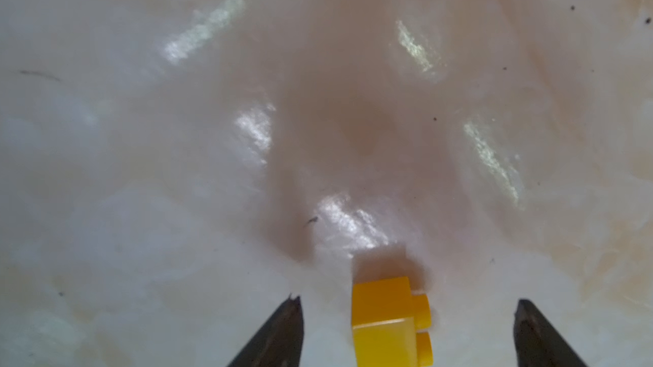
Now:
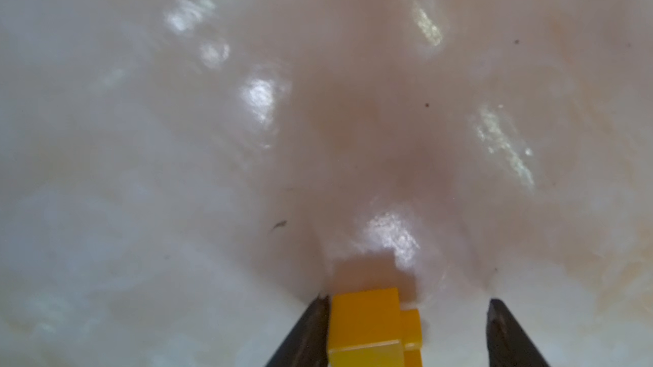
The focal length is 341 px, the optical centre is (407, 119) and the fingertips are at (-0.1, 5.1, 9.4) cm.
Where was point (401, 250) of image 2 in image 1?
[412, 244]
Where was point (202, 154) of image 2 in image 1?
[246, 157]
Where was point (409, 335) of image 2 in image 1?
[419, 317]
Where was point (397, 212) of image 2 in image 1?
[408, 210]
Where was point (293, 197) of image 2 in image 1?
[323, 197]
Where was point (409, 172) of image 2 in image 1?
[418, 175]
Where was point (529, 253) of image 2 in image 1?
[520, 245]
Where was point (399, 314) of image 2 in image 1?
[411, 298]
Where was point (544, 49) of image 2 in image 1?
[527, 74]
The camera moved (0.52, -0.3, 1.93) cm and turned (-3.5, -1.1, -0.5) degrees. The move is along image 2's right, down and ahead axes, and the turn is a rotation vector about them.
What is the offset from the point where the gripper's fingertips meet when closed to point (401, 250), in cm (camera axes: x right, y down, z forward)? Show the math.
Match in image 1: (412, 244)
Lens distortion: small
Without the rotation = (412, 244) rotated by (3.5, 1.1, 0.5) degrees = (417, 221)
Parallax in y = 221 - 250 = -29 px
Pixels from centre = 221 - 119 = 102 px
Depth = (focal length · move down - pixels from centre · move ahead) / parallax = (341 · (-0.3) - 102 · 1.93) / (-29) = (-102.3 - 196.86) / (-29) = -299.16 / (-29) = 10.3 cm
Right of the camera ≈ -0.2 cm
Down from the camera ≈ 3.7 cm
From the fingertips = (right, down, depth) - fingertips = (-0.2, 3.7, 10.3) - (-0.1, 5.1, 9.4) = (-0.1, -1.4, 0.9) cm
Between the fingers? maybe
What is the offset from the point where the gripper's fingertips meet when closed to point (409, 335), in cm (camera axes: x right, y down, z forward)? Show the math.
Match in image 1: (419, 317)
Lens distortion: small
Without the rotation = (419, 317) rotated by (3.5, 1.1, 0.5) degrees = (423, 290)
Parallax in y = 290 - 335 = -45 px
Pixels from centre = 290 - 119 = 171 px
Depth = (focal length · move down - pixels from centre · move ahead) / parallax = (341 · (-0.3) - 171 · 1.93) / (-45) = (-102.3 - 330.03) / (-45) = -432.33 / (-45) = 9.6 cm
Right of the camera ≈ 0.1 cm
Down from the camera ≈ 5.7 cm
From the fingertips = (right, down, depth) - fingertips = (0.1, 5.7, 9.6) - (-0.1, 5.1, 9.4) = (0.2, 0.6, 0.2) cm
Between the fingers? yes
